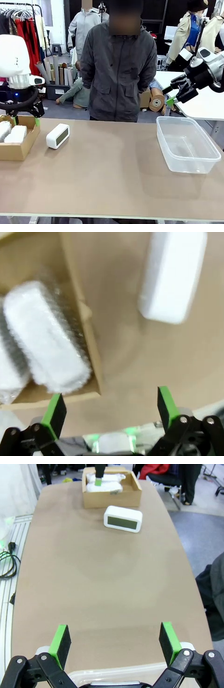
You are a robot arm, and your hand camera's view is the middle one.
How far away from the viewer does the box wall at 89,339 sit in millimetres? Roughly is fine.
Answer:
The camera is 198 millimetres from the box wall at 89,339.
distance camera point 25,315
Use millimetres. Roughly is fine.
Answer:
It's roughly 172 millimetres from the lens.
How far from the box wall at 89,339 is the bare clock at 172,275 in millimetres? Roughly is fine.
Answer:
Close to 121 millimetres.
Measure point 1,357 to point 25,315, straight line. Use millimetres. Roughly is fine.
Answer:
Somewhere around 78 millimetres.
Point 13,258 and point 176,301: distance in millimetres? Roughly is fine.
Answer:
roughly 238 millimetres
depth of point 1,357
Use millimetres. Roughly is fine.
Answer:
Approximately 196 millimetres.
